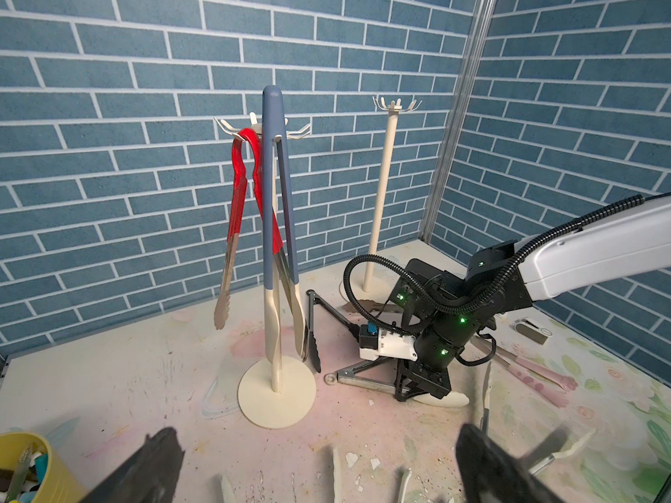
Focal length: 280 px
<question>What is the depth value of the spot at pixel 247,110? Give it in millimetres. Leave out the unit.</question>
<answer>583</answer>
<question>distance the spot at pixel 247,110 and the spot at pixel 256,55
Give it in millimetres. Leave out the unit.</question>
<answer>91</answer>
<question>Depth to the spot at pixel 45,229, please. Give it in millimetres. Leave out the unit.</question>
<answer>475</answer>
